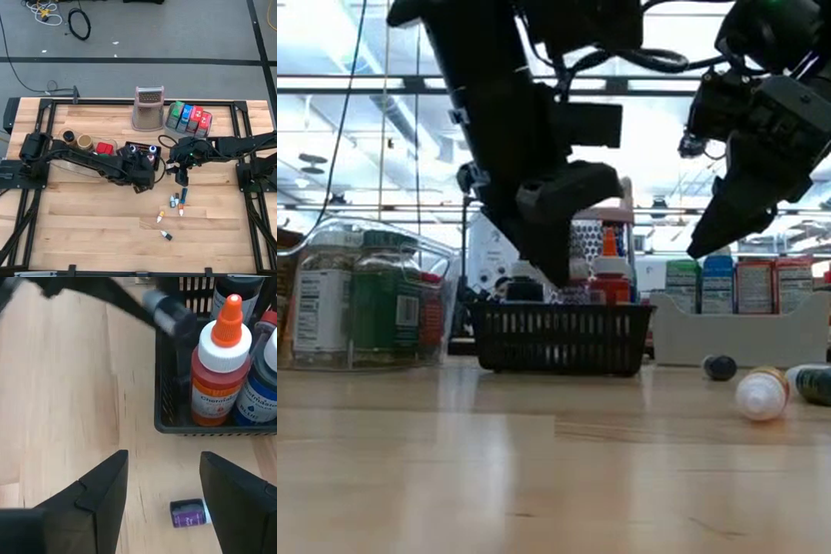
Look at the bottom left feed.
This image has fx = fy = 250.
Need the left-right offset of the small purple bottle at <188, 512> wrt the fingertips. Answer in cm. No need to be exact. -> Right by 2 centimeters
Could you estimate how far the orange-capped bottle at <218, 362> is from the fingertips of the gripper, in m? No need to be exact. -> 0.06 meters
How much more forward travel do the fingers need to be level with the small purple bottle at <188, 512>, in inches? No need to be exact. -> 2 inches
